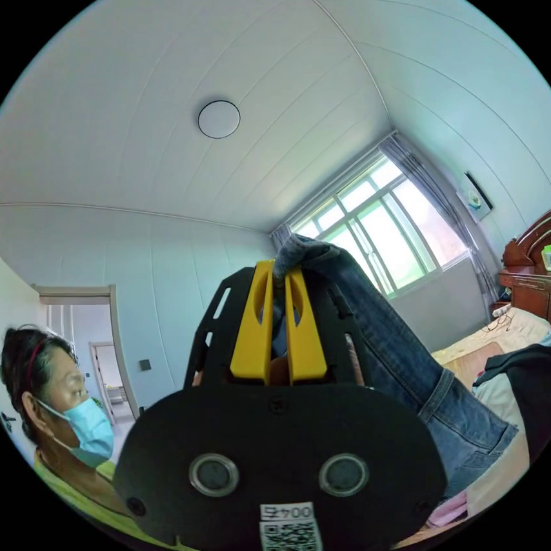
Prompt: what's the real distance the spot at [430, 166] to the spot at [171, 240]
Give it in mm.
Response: Around 4142 mm.

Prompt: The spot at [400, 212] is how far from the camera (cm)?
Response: 231.9 cm, roughly.

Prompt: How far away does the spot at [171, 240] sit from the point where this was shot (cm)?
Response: I'd say 268.9 cm.

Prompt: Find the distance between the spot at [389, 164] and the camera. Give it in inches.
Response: Its depth is about 90.2 in.

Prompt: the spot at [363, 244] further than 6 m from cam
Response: no

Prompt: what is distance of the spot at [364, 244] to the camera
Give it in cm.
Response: Around 282.1 cm.

